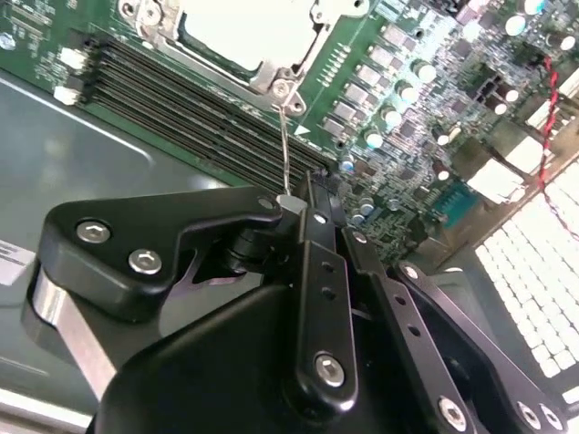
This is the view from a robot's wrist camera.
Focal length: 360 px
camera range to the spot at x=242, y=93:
19.0 centimeters
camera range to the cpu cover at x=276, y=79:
18.1 centimeters
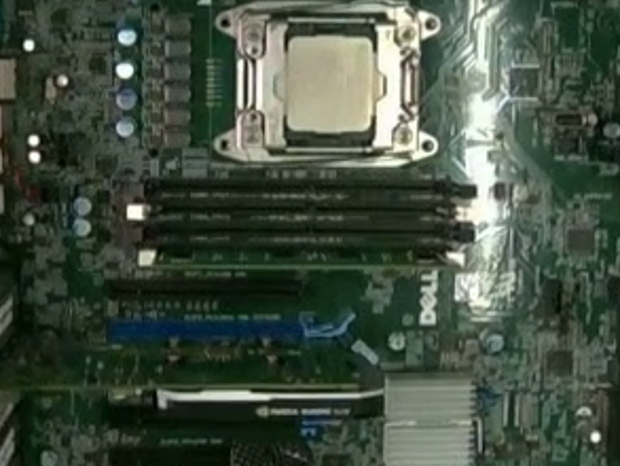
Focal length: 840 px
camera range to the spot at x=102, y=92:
37.2 centimeters
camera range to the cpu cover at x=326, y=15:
37.5 centimeters
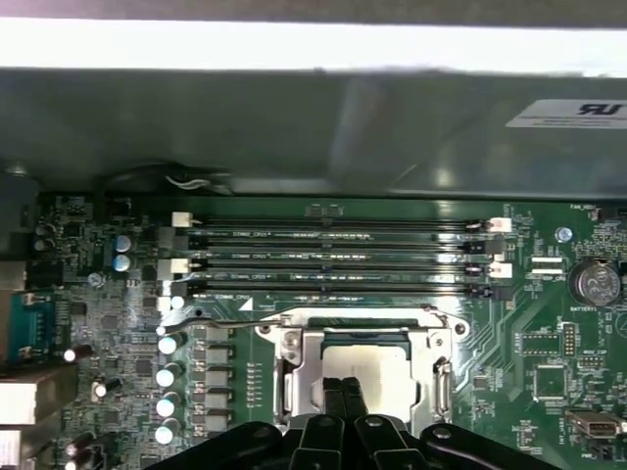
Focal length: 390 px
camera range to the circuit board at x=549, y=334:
19.0 centimeters
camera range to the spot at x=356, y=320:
18.7 centimeters
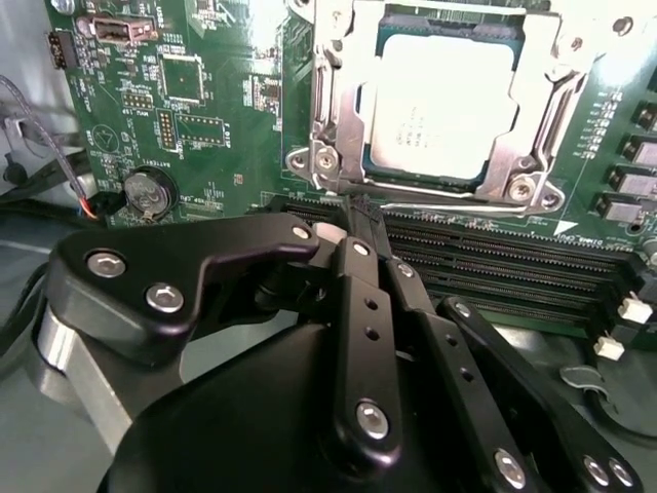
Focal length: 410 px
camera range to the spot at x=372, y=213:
14.8 centimeters
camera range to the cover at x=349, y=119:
13.9 centimeters
